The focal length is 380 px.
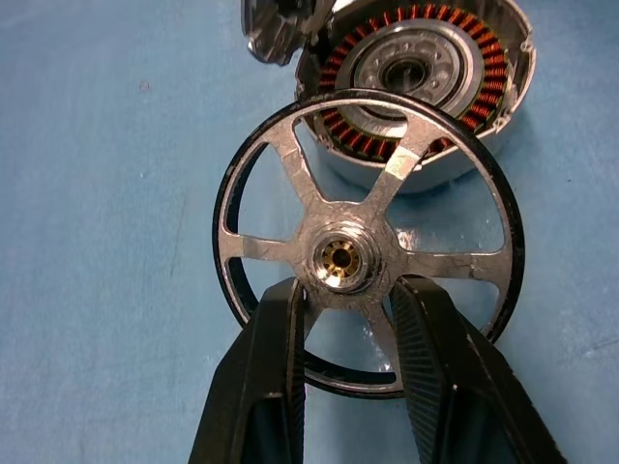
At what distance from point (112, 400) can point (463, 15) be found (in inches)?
9.20

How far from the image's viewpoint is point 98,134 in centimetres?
23.0

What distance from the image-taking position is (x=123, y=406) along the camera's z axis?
0.176m

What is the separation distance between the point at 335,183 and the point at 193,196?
7.4 centimetres

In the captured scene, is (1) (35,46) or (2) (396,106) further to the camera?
(1) (35,46)

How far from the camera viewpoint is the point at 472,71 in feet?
0.498

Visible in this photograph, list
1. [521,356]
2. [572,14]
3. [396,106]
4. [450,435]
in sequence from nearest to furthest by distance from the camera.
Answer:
[450,435] → [396,106] → [521,356] → [572,14]

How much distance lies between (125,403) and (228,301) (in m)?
0.107

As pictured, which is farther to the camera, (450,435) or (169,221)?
(169,221)

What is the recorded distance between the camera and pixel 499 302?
96 millimetres

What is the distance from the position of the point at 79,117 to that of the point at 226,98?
0.102 m

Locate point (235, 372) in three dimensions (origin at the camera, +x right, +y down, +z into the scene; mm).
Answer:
(-13, 24, 67)

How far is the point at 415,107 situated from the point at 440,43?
0.296 feet

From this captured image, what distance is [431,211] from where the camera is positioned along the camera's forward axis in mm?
166

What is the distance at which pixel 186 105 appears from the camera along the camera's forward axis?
0.725 ft

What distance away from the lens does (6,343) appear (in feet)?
0.658

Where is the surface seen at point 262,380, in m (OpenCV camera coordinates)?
(-0.008, 0.024, 0.064)

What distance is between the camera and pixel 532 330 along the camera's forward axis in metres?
0.144

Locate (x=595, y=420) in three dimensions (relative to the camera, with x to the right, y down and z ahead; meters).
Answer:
(0.099, 0.064, 0.132)

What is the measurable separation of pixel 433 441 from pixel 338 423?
91mm

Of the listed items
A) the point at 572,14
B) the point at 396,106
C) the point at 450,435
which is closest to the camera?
the point at 450,435

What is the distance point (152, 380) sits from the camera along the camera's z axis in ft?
0.577

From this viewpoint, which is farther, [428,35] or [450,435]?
[428,35]
